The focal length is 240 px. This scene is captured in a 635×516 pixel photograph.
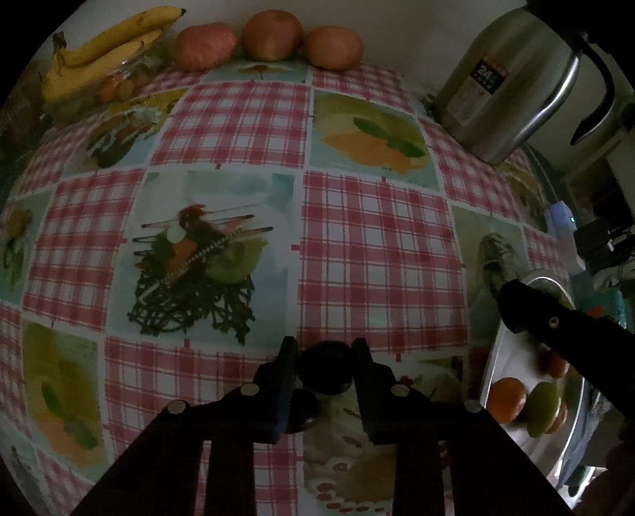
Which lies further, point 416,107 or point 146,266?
point 416,107

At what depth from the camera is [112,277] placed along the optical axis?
0.375 feet

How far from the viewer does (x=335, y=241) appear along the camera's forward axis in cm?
15.0

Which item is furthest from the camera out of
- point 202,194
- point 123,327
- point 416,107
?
point 416,107

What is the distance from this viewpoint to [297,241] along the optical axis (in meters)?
0.145

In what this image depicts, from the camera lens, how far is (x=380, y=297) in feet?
0.483

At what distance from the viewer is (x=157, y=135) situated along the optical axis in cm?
14.5

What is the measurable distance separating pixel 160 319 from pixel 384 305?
0.134 meters

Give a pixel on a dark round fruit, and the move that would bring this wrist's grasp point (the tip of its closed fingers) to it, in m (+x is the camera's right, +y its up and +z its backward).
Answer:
[326,373], offset (0.002, -0.010, 0.020)

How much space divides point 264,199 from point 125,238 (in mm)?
100

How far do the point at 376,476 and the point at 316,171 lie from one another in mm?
211

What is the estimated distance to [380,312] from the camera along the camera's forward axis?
0.473 ft

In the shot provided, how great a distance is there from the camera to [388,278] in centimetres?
15.1

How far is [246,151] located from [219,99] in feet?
0.281

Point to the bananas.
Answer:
[99,52]

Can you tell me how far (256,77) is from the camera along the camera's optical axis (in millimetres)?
187

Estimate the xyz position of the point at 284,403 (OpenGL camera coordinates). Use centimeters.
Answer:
(-1.2, -4.1, -7.2)

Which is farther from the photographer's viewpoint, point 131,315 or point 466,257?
point 466,257

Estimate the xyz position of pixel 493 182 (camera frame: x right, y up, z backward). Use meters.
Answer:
(0.201, 0.113, -0.216)
